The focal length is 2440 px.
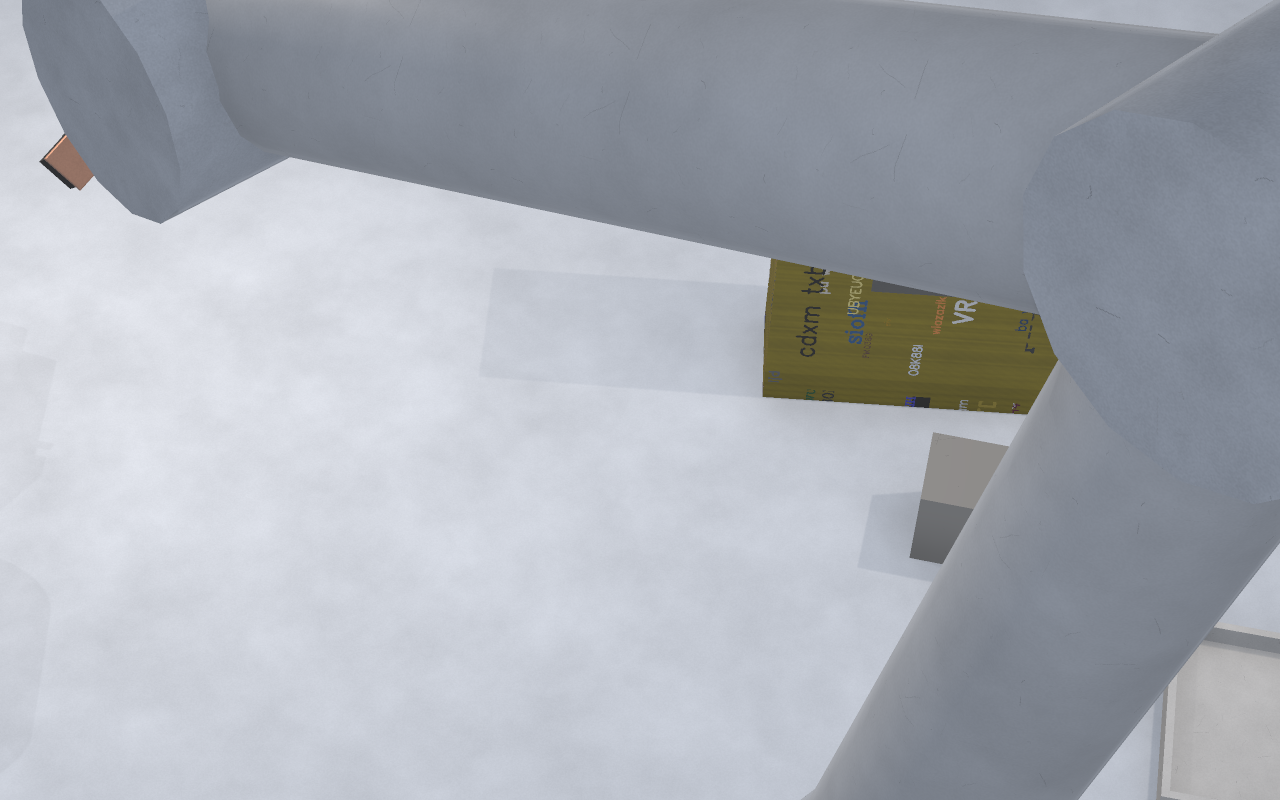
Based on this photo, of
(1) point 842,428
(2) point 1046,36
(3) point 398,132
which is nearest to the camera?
(2) point 1046,36

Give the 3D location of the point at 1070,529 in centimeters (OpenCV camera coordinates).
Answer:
(12.3, 3.7, 69.6)

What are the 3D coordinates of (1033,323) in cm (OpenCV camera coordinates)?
(21.2, -4.1, 131.6)

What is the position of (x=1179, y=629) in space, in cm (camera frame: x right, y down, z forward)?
(15.9, 6.8, 72.0)

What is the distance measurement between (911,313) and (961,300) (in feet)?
0.092

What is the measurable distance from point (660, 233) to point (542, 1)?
8.2 centimetres

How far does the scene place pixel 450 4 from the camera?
2.624ft

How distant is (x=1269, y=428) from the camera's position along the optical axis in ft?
1.922

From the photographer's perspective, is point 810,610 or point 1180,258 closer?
point 1180,258

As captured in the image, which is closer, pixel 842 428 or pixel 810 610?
pixel 810 610

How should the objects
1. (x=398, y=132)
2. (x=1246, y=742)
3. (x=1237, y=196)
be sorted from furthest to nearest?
(x=1246, y=742) > (x=398, y=132) > (x=1237, y=196)

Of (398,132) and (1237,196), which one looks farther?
(398,132)

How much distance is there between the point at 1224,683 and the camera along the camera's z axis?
124.3cm

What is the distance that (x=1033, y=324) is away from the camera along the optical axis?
4.319 feet

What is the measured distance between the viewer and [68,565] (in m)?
1.270

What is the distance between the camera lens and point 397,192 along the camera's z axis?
1.474 metres

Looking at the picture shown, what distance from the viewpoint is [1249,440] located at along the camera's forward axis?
1.947 ft

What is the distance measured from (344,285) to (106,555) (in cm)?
23.2

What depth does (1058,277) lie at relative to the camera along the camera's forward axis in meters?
0.619

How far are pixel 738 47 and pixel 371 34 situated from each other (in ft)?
0.532

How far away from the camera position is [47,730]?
1.199 m

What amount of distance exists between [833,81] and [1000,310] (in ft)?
2.120

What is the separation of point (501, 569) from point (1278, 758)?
1.328 feet
